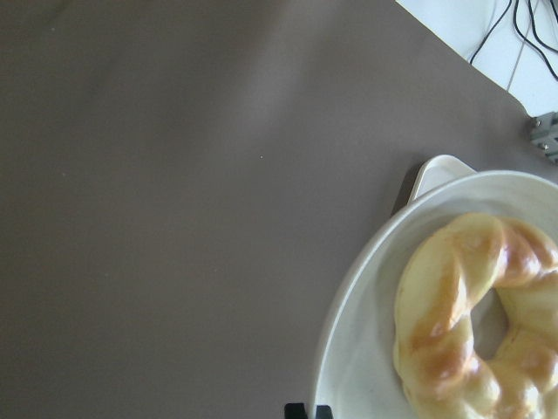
Is the distance from the camera to point (35, 366) smaller than the distance from the camera to point (240, 160)?
Answer: yes
please estimate depth for point (543, 381)
(Unit: cm)
Answer: roughly 18.1 cm
i need the depth for point (118, 106)
(Unit: cm)
Answer: roughly 30.6 cm
